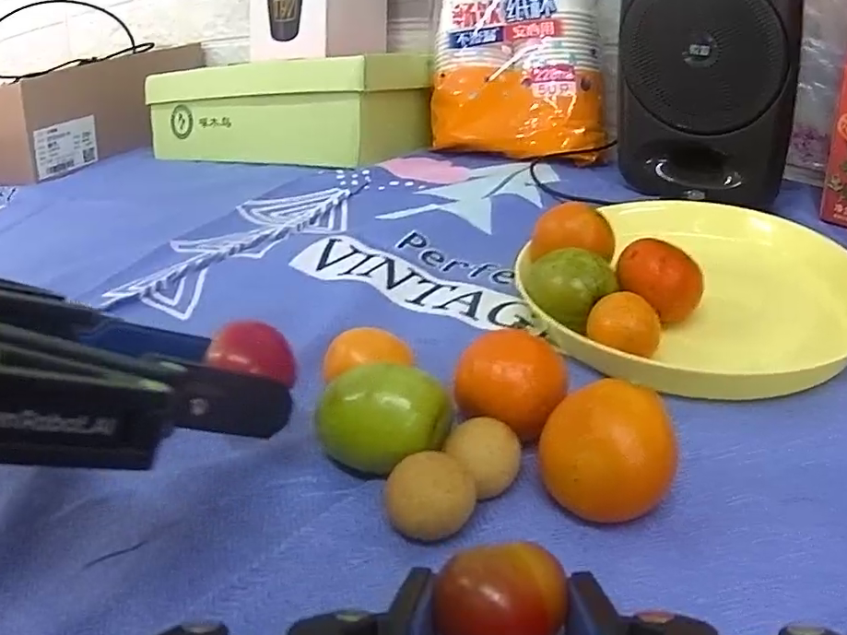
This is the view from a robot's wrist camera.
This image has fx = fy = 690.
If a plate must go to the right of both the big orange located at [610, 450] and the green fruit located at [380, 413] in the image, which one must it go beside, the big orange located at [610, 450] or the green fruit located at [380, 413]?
the big orange
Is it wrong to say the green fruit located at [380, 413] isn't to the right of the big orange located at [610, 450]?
no
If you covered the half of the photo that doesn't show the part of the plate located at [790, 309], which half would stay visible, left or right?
right
